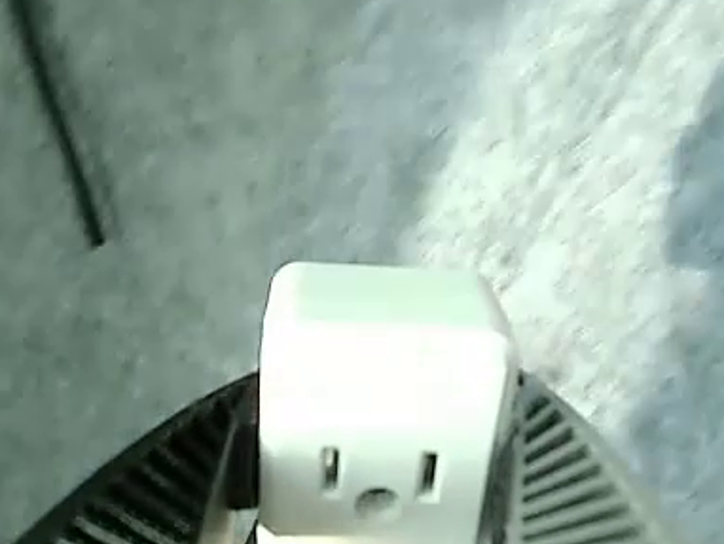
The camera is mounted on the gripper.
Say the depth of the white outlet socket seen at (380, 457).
From the viewpoint of this photo, the white outlet socket seen at (380, 457) is 11.6 cm away.
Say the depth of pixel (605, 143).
From the viewpoint of this photo, pixel (605, 143) is 20.9 cm away.
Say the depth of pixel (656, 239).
From the viewpoint of this photo, pixel (656, 239) is 21.3 cm away.
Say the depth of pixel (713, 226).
From the viewpoint of this photo, pixel (713, 226) is 20.9 cm away.
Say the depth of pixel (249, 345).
From the viewpoint of this photo, pixel (249, 345) is 25.4 cm away.
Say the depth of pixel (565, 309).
From the viewpoint of this photo, pixel (565, 309) is 22.5 cm away.
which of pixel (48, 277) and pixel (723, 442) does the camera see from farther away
From the camera's viewpoint, the farther of pixel (48, 277) and pixel (723, 442) is pixel (48, 277).
